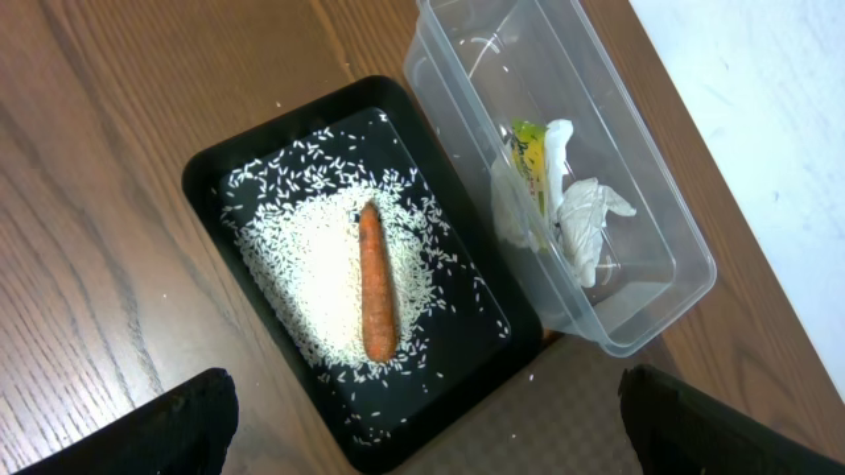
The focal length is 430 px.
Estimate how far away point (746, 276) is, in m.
0.499
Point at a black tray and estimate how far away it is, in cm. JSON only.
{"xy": [477, 358], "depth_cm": 38.5}
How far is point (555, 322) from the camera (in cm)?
38.3
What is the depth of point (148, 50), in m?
0.341
